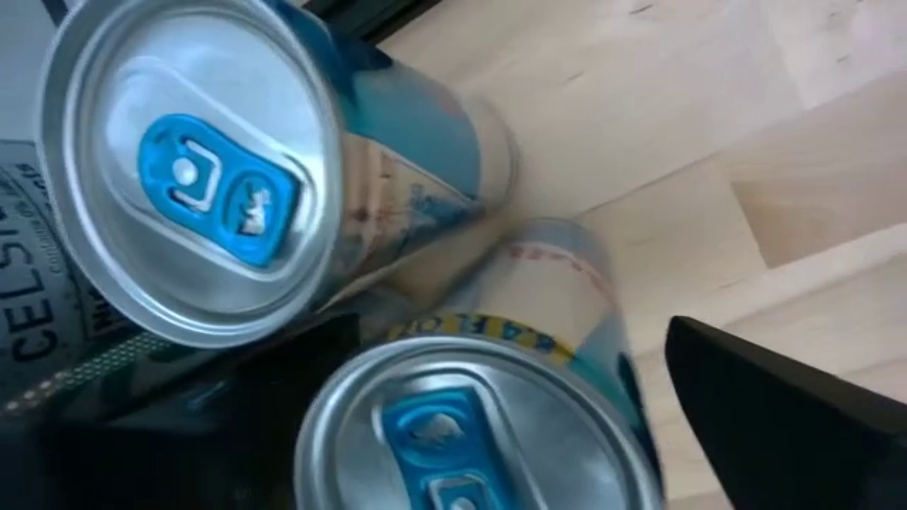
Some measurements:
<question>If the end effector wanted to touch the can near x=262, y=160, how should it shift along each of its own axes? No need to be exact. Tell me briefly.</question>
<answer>It needs 34 mm left, 48 mm up and 40 mm back.</answer>
